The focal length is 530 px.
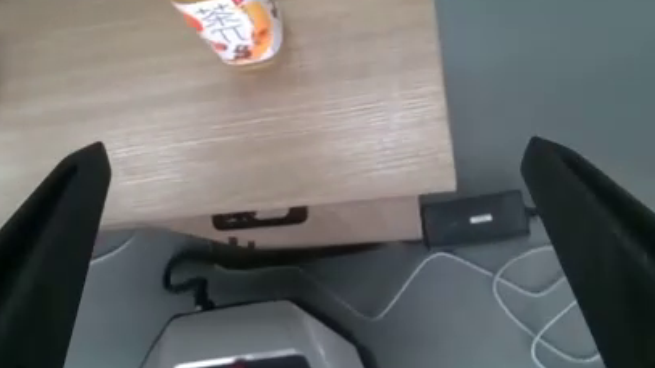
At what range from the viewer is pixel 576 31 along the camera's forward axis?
3.918ft

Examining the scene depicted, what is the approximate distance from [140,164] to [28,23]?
0.221m

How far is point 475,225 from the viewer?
3.659 feet

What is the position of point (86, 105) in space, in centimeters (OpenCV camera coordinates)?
(-23.6, -7.7, 49.1)

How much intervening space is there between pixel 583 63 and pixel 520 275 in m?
0.471

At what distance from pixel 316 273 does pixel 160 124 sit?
75.0 centimetres

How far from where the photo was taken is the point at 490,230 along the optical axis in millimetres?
1111

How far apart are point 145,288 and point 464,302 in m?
0.701

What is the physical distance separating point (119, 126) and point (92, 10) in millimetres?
137

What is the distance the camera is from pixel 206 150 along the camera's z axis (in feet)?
1.509

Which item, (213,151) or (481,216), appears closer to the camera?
(213,151)

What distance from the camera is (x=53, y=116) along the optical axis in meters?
0.494

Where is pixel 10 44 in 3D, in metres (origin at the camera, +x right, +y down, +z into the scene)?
(-0.337, -0.150, 0.525)

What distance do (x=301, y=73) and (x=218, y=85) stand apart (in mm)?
78

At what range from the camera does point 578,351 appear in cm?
111.7

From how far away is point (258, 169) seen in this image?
0.450m

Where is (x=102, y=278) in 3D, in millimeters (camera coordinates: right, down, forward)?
(-525, 221, 1172)

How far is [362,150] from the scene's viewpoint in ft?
1.449

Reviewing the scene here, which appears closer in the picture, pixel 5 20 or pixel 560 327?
pixel 5 20

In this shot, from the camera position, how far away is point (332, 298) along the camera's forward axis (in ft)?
3.861

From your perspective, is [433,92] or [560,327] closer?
[433,92]
